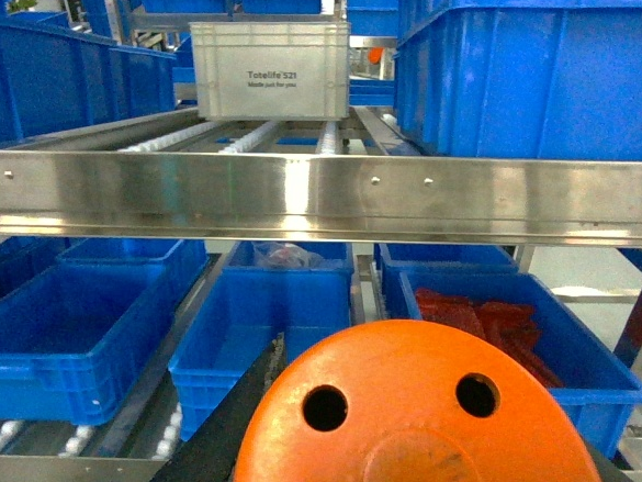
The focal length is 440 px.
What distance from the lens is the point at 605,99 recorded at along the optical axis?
45.9 cm

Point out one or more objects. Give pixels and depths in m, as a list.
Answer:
- orange cap (419, 422): 0.069 m

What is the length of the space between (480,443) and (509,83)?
0.47m

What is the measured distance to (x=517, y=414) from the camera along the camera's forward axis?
0.226ft

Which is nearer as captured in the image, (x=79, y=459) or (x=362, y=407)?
(x=362, y=407)

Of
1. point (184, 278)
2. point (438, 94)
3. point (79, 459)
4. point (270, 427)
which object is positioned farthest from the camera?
point (184, 278)

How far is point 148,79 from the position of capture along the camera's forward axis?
1.15m

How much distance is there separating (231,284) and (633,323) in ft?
2.88

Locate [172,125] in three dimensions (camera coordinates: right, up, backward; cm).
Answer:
(-34.2, 26.5, -102.5)

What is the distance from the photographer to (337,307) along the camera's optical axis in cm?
116.1

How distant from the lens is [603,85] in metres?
0.45

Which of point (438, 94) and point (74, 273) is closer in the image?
point (438, 94)

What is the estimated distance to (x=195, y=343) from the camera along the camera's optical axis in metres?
0.88

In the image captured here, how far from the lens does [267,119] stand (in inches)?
44.18

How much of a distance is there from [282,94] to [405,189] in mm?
707

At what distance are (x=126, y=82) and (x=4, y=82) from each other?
42.7 centimetres

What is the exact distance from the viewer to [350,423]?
6.9 centimetres

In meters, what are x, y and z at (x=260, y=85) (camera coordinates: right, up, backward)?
(-0.148, 0.382, -1.093)
